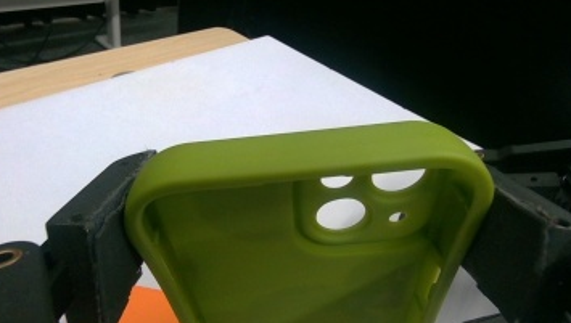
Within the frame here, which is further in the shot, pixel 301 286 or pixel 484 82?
pixel 484 82

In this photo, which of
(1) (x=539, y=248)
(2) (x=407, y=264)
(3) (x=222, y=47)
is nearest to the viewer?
(1) (x=539, y=248)

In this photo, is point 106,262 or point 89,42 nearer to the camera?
point 106,262

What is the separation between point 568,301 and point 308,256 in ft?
0.164

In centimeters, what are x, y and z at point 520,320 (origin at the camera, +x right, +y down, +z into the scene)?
(4.5, 3.1, 7.1)

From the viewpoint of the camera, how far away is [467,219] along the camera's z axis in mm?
76

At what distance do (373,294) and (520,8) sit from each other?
925 mm

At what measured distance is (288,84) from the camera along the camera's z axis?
0.466 meters

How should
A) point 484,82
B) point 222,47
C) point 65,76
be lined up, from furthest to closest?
1. point 484,82
2. point 222,47
3. point 65,76

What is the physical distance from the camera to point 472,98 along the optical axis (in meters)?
0.910

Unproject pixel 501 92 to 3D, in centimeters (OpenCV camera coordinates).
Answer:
(51.5, -16.6, 85.7)

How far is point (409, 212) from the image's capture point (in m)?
0.084

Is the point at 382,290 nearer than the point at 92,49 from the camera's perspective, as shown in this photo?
Yes

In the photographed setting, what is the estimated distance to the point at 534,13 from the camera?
767 millimetres

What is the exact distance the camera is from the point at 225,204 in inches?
2.97

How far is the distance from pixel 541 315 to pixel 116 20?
6.401ft

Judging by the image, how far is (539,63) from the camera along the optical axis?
787 millimetres

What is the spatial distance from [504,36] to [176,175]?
0.963 meters

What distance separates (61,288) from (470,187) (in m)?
0.080

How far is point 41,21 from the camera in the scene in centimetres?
176.5

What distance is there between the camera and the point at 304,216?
8.0 cm

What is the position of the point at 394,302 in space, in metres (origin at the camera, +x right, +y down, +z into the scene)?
(0.030, 0.039, 0.098)

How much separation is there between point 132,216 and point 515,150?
21.4 cm
